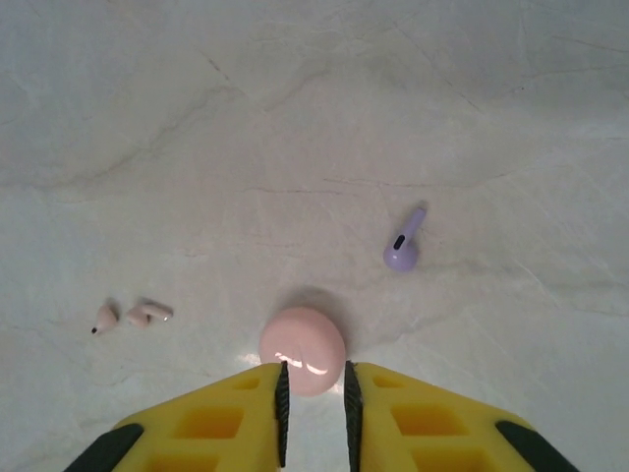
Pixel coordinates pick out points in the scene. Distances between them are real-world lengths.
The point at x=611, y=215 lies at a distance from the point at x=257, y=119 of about 18 centimetres.
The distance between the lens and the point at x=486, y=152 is 18 centimetres.
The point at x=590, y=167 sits 17 centimetres from the camera.
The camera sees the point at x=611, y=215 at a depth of 16 centimetres.
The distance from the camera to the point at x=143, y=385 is 28 centimetres.
